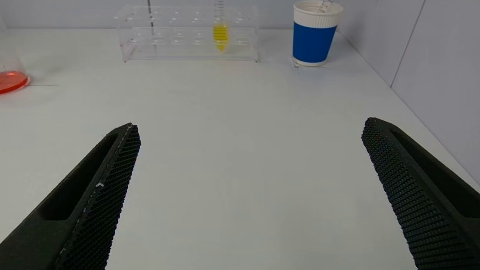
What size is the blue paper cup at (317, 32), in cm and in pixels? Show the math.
Actual size ~ 10.8 cm
Endpoints: (316, 66), (318, 0)
Size in pixels = sqrt((318 - 316)**2 + (66 - 0)**2) = 66 px
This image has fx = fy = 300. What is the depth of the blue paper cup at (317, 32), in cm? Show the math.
Depth = focal length * actual size / size in pixels = 300 * 10.8 / 66 = 49.1 cm
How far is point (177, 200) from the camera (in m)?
0.276
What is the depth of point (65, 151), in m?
0.327
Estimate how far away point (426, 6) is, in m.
0.367
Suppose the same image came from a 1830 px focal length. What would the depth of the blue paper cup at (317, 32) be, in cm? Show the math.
Depth = focal length * actual size / size in pixels = 1830 * 10.8 / 66 = 299.5 cm
